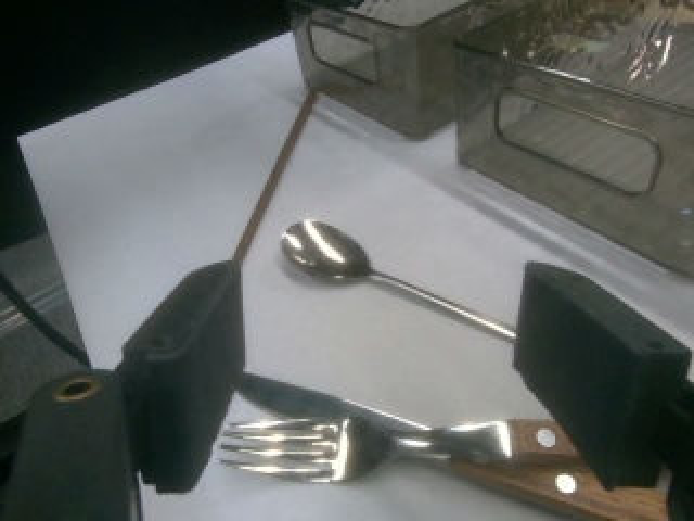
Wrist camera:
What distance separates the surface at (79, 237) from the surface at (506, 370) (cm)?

Somewhere around 27.1 centimeters.

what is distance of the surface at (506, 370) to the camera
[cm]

The depth is 19.8 centimeters.

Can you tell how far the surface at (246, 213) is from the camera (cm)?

Roughly 29.8 centimeters from the viewpoint.

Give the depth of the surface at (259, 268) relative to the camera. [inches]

Its depth is about 10.3 inches.

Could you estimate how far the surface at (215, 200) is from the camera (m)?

That's 0.312 meters.

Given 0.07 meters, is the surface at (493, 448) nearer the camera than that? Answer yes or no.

No

